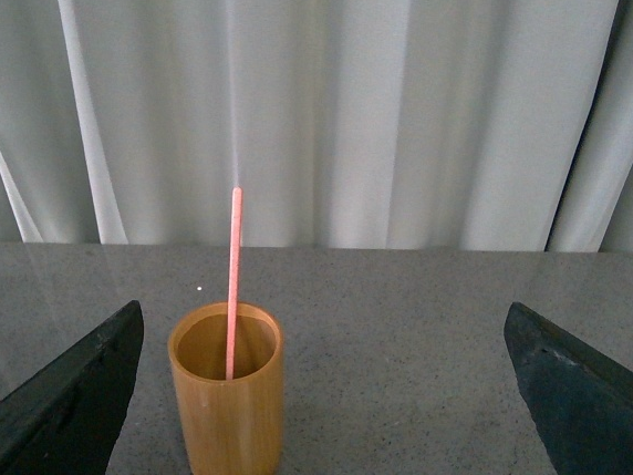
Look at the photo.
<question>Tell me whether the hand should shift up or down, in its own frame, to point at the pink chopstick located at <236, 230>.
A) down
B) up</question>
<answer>A</answer>
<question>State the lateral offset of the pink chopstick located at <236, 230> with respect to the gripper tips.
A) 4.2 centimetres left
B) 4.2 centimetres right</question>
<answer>A</answer>
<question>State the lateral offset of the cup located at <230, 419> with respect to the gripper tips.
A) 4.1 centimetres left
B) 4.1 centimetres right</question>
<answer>A</answer>
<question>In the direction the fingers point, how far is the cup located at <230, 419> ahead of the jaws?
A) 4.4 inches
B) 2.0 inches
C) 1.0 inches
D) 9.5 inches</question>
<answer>A</answer>
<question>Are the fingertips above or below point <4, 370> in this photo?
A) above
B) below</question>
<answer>A</answer>
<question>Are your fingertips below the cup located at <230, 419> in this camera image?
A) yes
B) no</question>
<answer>B</answer>
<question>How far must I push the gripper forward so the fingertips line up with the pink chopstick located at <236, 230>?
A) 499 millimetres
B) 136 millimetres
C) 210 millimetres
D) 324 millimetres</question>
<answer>C</answer>
